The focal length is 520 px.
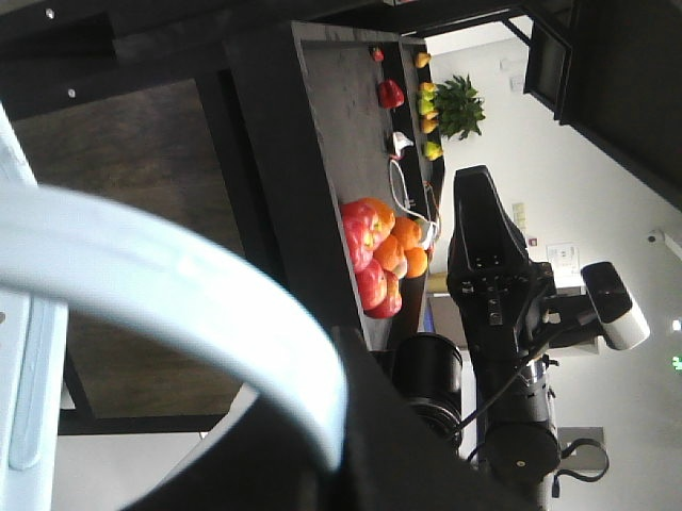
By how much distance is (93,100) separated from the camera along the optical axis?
81.6 centimetres

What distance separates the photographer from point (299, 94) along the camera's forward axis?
0.737 metres

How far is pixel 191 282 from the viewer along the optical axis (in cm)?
6.5

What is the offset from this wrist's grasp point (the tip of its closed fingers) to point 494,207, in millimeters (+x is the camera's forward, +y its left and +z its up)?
(249, -117, 49)

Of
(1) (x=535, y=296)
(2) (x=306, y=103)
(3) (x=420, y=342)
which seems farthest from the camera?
(2) (x=306, y=103)

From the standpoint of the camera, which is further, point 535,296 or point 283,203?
point 283,203

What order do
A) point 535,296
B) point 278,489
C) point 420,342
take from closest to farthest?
point 278,489, point 535,296, point 420,342

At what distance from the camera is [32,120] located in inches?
33.84

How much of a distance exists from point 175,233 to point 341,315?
76.1 cm

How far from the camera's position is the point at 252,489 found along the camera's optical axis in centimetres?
6.1

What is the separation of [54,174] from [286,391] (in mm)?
958

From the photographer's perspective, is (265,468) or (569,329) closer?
(265,468)

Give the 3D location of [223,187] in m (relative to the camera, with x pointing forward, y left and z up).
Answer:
(0.796, 0.159, 0.070)

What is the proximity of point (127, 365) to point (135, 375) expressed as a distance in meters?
0.023

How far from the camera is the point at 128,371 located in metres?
0.945

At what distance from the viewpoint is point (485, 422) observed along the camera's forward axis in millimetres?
419

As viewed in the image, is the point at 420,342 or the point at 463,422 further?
the point at 420,342

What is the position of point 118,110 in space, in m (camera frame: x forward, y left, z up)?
(0.807, 0.319, 0.190)

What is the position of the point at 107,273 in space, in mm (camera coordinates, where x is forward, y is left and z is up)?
(61, 26, -4)

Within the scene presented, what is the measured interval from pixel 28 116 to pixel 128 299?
0.943 metres

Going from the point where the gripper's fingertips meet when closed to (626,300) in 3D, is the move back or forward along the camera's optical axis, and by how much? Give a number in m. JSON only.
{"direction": "forward", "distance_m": 0.225}

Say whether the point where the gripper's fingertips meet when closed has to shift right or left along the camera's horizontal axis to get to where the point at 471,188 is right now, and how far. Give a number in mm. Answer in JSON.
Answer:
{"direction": "right", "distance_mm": 108}

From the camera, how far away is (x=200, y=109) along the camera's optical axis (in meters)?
0.769

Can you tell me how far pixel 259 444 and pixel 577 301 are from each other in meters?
0.351

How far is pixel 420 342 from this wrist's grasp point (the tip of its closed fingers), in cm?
35.5

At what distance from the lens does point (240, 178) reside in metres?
0.785

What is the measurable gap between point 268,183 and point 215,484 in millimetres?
722
